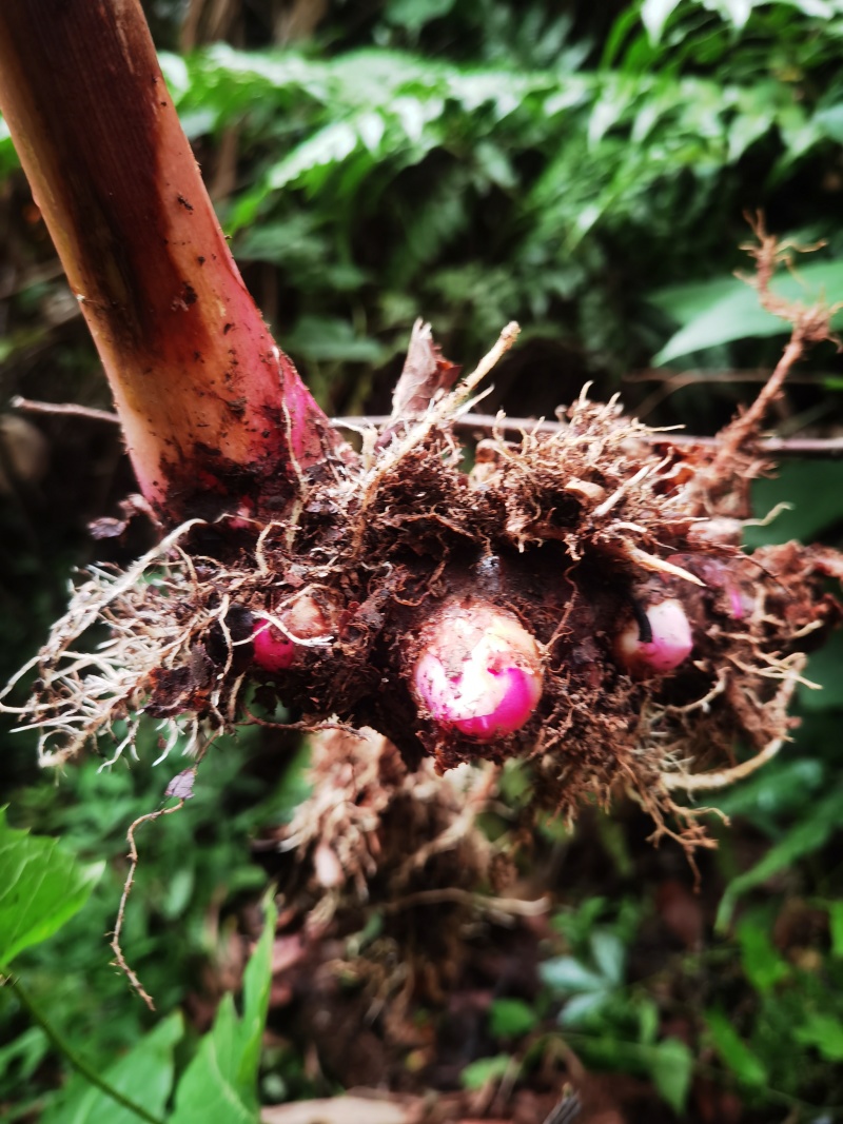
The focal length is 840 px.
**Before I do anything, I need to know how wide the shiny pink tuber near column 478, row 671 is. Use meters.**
Roughly 0.025 meters.

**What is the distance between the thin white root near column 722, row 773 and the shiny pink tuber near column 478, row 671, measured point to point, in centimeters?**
Roughly 7.8 centimeters.

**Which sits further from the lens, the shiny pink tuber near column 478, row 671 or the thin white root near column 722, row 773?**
The thin white root.

